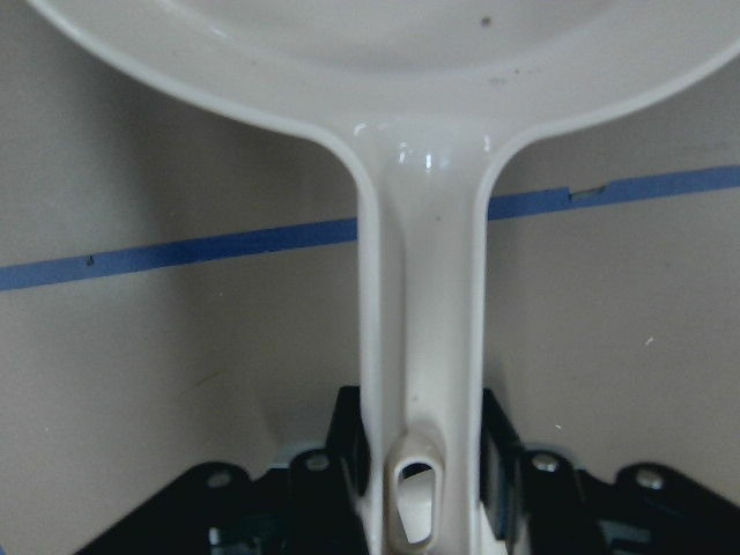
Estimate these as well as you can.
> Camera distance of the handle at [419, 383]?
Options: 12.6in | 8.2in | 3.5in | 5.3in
5.3in
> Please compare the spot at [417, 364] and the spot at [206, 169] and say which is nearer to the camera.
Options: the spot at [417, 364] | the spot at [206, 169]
the spot at [417, 364]
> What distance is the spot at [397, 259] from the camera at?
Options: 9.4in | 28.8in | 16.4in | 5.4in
5.4in
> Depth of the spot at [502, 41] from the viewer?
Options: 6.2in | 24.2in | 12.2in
6.2in
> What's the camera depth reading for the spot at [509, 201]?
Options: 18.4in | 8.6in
8.6in
